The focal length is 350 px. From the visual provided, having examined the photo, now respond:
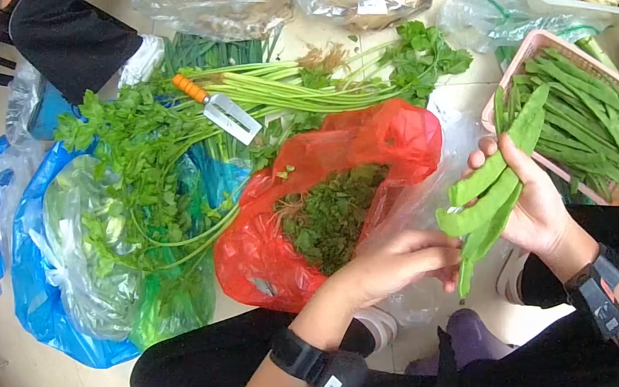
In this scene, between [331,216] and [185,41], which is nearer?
[331,216]

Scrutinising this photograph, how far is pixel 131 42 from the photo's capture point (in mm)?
776

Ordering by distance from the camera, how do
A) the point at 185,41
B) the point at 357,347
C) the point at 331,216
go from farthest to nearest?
the point at 185,41 > the point at 331,216 > the point at 357,347

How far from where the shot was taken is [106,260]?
1.857ft

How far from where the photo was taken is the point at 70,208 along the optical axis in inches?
22.46

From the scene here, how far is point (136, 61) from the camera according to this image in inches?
32.22

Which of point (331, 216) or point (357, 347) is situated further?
point (331, 216)

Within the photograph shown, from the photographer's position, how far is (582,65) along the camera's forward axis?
1.546 feet

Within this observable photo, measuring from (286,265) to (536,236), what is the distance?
489mm

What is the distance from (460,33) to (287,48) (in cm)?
38.9

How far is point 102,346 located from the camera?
678mm

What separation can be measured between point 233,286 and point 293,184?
21.4 cm

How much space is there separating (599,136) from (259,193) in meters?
0.62

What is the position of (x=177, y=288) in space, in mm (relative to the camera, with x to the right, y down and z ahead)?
(-254, 170, 607)

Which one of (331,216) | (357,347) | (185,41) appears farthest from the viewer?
(185,41)

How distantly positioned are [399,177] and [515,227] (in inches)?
10.15

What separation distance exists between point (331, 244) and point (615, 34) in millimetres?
862

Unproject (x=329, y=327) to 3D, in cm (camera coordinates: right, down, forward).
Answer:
(1.6, 12.1, 29.9)

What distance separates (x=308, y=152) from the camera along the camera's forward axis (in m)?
0.58

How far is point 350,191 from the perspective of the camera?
62.4cm

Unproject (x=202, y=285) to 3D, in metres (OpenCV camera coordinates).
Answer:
(-0.226, 0.182, 0.679)

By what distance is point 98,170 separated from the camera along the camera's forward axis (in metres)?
0.58
